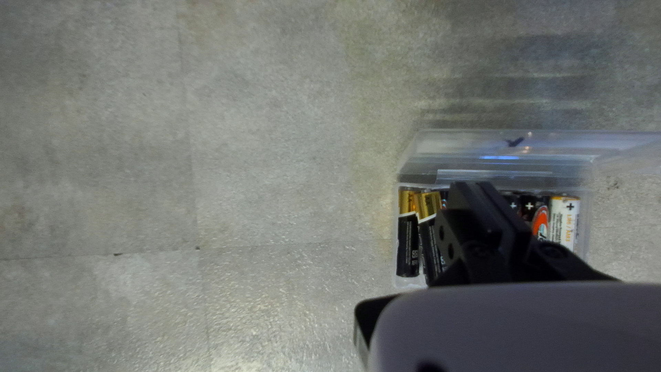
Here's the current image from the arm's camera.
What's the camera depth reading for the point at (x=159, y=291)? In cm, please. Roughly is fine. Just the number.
23
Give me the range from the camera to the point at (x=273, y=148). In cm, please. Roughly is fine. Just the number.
22
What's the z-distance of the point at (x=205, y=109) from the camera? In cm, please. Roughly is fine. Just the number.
22
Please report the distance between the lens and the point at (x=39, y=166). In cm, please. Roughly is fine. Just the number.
23
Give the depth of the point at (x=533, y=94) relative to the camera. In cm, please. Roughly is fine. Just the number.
20
